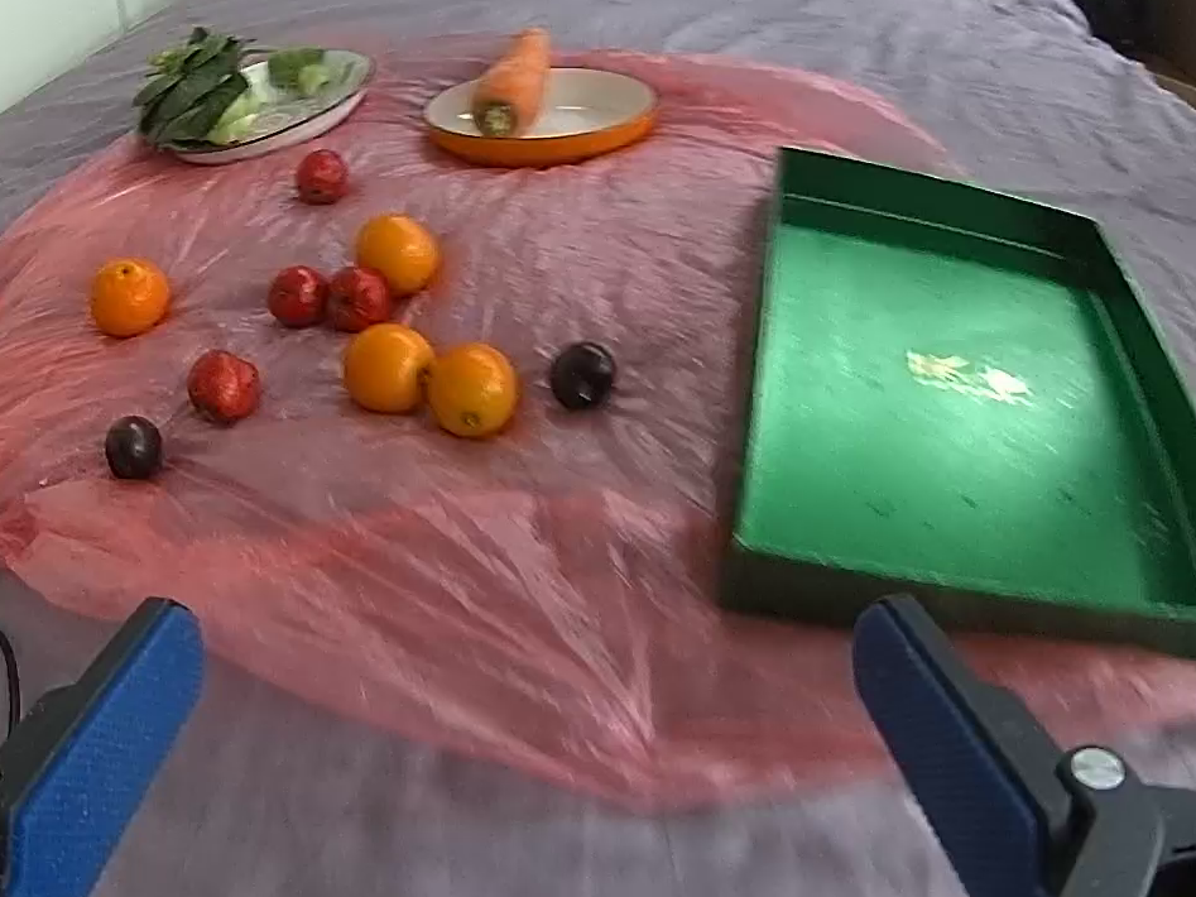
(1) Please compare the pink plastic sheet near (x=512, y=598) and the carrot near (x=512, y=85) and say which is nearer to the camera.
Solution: the pink plastic sheet
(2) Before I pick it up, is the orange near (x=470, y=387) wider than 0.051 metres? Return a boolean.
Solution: false
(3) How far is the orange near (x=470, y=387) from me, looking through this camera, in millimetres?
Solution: 315 millimetres
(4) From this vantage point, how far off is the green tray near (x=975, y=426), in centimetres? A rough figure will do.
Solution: 30 centimetres
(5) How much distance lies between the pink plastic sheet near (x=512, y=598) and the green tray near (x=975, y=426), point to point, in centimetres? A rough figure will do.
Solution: 22 centimetres
